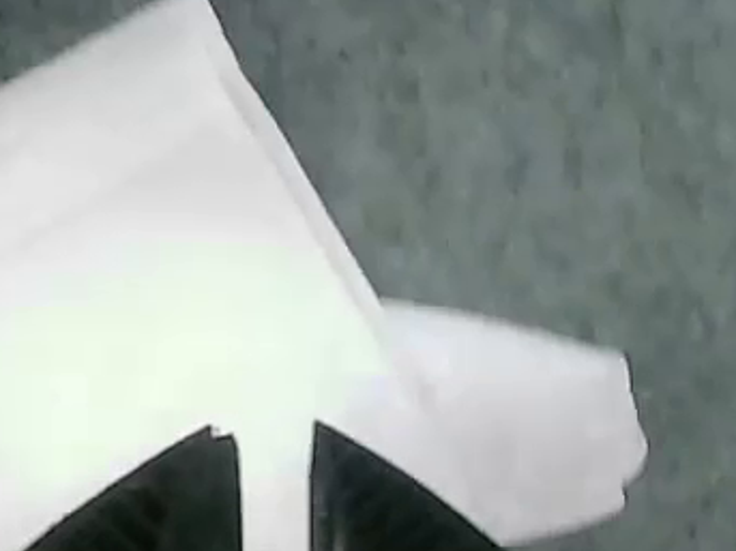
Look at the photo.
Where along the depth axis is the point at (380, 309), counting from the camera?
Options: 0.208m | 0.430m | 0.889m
0.208m
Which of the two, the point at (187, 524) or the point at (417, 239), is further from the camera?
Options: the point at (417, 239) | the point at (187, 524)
the point at (417, 239)
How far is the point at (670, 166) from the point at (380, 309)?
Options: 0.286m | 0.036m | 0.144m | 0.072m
0.072m
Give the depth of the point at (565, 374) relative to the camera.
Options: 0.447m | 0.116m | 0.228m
0.228m
